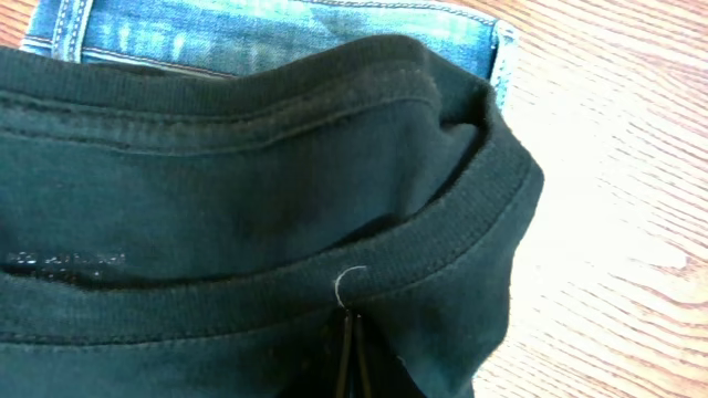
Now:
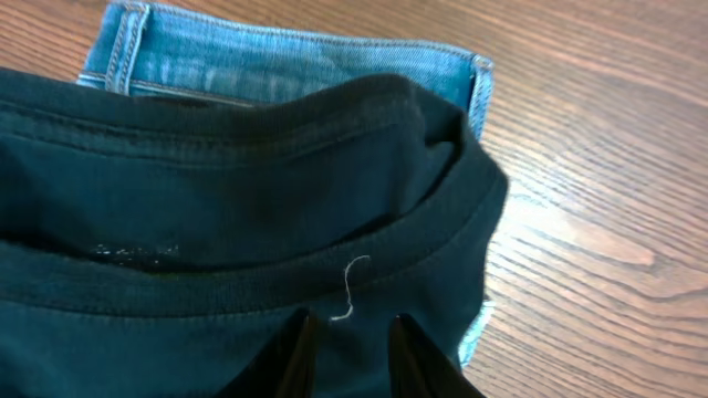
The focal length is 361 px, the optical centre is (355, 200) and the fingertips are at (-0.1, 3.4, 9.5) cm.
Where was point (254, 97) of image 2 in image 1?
[232, 70]
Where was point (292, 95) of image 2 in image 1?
[276, 66]
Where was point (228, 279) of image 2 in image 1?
[188, 296]
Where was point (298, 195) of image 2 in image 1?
[278, 191]
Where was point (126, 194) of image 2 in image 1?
[55, 189]
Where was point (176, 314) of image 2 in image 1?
[121, 340]
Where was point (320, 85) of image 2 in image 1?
[309, 53]
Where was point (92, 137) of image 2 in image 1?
[7, 112]
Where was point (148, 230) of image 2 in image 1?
[87, 233]
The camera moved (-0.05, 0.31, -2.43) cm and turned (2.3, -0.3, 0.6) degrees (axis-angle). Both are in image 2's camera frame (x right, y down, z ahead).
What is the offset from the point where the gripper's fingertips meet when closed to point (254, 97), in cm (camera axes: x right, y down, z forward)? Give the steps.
Match in image 1: (232, 70)
Lens distortion: small
With the camera's turn undone = (232, 70) rotated by (-2.3, 0.3, -0.6) degrees = (234, 88)
Disparity in x = 234 - 254 = -20 px
Pixels from centre = 234 - 355 = -121 px
Depth = (focal length * move right - pixels from centre * move ahead) / disparity = (361 * (-0.05) - (-121) * (-2.43)) / (-20) = (-18.05 - 294.03) / (-20) = -312.08 / (-20) = 15.6 cm
Right of the camera = (x - centre x) * depth / focal length = (254 - 355) * 15.6 / 361 = -4.4 cm
Down from the camera = (y - centre y) * depth / focal length = (97 - 200) * 15.6 / 361 = -4.5 cm
From the fingertips = (right, down, depth) - fingertips = (-4.4, -4.5, 15.6) - (-0.1, 3.4, 9.5) = (-4.3, -7.9, 6.1) cm
Would the fingertips close on that exact spot? no
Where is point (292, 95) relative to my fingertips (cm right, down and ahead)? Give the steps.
Match in image 1: (276, 66)
Lens distortion: small
With the camera's turn undone = (276, 66) rotated by (-2.3, 0.3, -0.6) degrees = (278, 83)
Disparity in x = 278 - 292 = -14 px
Pixels from centre = 278 - 355 = -77 px
Depth = (focal length * move right - pixels from centre * move ahead) / disparity = (361 * (-0.05) - (-77) * (-2.43)) / (-14) = (-18.05 - 187.11) / (-14) = -205.16 / (-14) = 14.7 cm
Right of the camera = (x - centre x) * depth / focal length = (292 - 355) * 14.7 / 361 = -2.6 cm
Down from the camera = (y - centre y) * depth / focal length = (95 - 200) * 14.7 / 361 = -4.3 cm
From the fingertips = (right, down, depth) - fingertips = (-2.6, -4.3, 14.7) - (-0.1, 3.4, 9.5) = (-2.5, -7.7, 5.2) cm
Would the fingertips close on that exact spot? no
